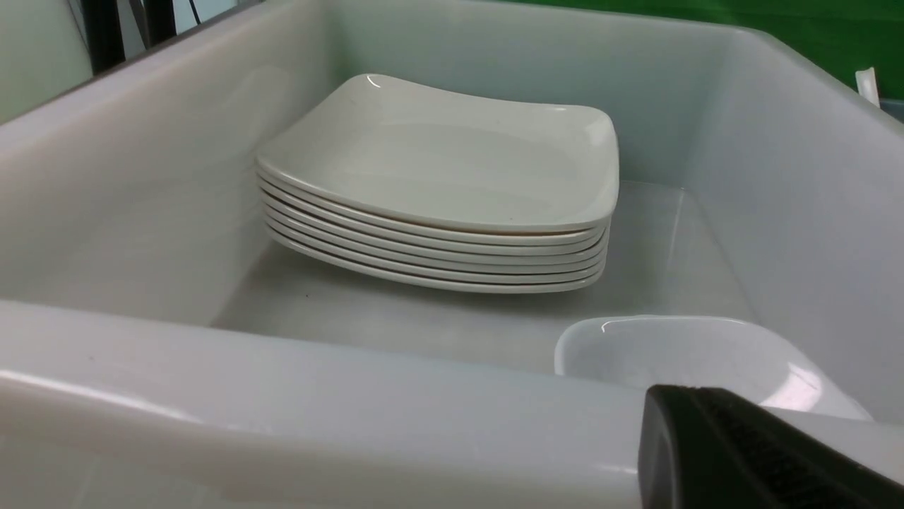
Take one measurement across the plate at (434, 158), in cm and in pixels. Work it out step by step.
Real span ~ 24.8 cm
Opposite edges: (284, 132), (618, 183)
Span in pixels = sqrt((618 - 284)**2 + (183 - 132)**2) = 338 px
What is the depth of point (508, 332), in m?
0.407
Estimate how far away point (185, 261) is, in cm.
36.2
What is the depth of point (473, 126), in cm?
57.4
